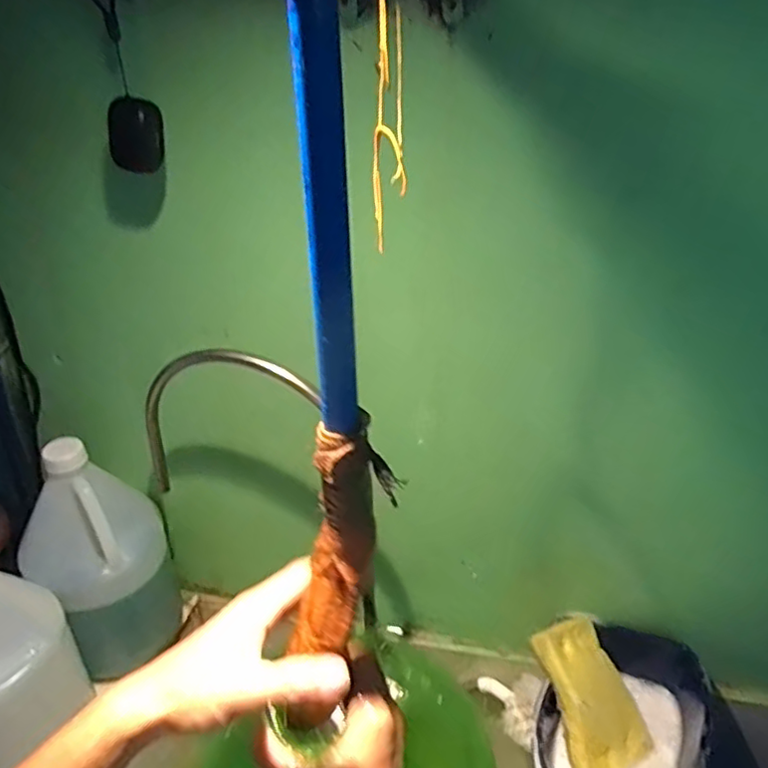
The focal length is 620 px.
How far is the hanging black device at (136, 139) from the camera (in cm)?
49.9
